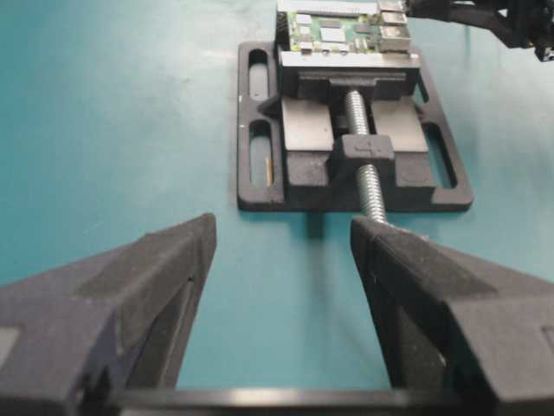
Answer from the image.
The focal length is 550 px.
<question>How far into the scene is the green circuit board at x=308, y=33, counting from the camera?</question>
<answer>around 42.6 centimetres</answer>
